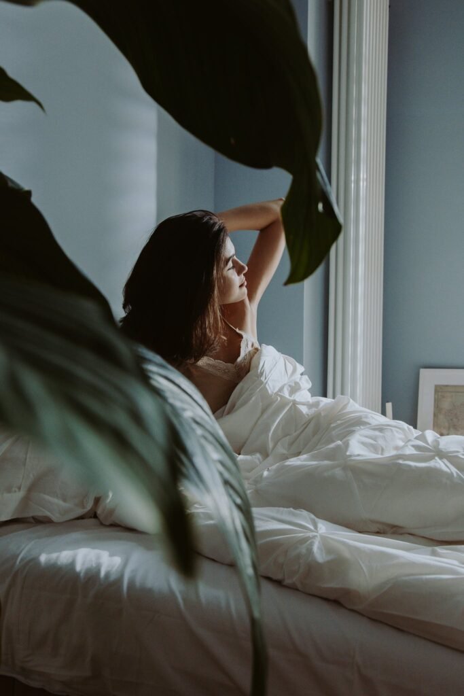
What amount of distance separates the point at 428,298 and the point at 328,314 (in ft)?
2.21

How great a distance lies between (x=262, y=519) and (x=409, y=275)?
9.25 ft

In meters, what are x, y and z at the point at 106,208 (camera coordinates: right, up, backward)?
(-0.41, 0.46, -2.27)

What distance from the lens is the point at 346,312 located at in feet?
10.9

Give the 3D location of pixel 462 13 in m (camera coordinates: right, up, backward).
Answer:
(1.24, 1.80, -3.70)

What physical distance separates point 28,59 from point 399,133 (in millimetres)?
2466

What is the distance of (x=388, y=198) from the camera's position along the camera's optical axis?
3818 millimetres

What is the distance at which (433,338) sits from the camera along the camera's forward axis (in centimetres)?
374

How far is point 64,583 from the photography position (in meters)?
1.13

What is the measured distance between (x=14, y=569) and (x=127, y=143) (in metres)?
1.65

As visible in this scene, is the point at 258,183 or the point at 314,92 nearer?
the point at 314,92

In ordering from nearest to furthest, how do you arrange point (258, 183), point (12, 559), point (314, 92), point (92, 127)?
point (314, 92) → point (12, 559) → point (92, 127) → point (258, 183)

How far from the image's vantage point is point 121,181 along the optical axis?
2361 millimetres

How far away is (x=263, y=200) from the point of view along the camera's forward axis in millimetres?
3129

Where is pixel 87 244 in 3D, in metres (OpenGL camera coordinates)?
(-0.45, 0.33, -2.16)

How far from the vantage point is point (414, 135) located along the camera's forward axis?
378cm

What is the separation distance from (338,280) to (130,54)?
9.86 ft

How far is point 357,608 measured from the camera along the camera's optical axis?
3.34 feet

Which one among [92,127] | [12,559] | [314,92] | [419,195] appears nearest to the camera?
[314,92]

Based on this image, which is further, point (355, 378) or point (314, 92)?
point (355, 378)

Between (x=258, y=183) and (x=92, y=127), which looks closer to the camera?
(x=92, y=127)

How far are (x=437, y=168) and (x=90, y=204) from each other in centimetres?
229

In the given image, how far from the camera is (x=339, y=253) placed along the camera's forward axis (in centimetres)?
331
